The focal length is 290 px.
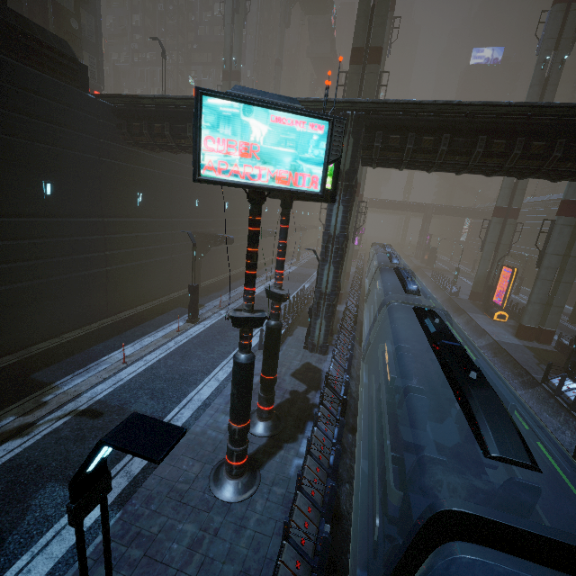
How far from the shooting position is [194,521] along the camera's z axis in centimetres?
700

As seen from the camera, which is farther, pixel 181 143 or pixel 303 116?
pixel 181 143

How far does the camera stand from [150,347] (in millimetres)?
14680

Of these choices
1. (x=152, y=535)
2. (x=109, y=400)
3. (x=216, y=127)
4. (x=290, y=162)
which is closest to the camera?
(x=216, y=127)

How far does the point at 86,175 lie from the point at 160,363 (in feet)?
34.4

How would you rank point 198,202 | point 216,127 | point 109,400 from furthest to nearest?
point 198,202
point 109,400
point 216,127

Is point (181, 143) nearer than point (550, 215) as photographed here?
Yes

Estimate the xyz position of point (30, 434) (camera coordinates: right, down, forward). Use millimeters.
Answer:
(-7967, 4519, 8898)

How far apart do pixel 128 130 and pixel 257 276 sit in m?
18.9

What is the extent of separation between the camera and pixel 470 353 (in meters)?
20.5

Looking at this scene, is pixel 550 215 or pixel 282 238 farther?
pixel 550 215

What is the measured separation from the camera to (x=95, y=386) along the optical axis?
37.5 feet

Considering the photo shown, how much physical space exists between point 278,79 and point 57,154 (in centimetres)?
4620

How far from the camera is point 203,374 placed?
1295 cm

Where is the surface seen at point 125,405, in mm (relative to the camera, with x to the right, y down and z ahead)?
(-5954, 4304, 10555)

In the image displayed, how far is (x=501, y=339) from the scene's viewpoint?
2139cm

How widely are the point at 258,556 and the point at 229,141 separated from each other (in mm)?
8766

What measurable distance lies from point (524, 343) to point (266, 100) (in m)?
24.9

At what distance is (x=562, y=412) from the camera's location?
13609 millimetres

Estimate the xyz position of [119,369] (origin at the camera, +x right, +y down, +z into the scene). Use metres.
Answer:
(-7.38, 3.56, 12.60)

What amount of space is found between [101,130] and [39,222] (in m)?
5.92

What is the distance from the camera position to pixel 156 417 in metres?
10.2

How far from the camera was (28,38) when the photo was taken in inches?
470
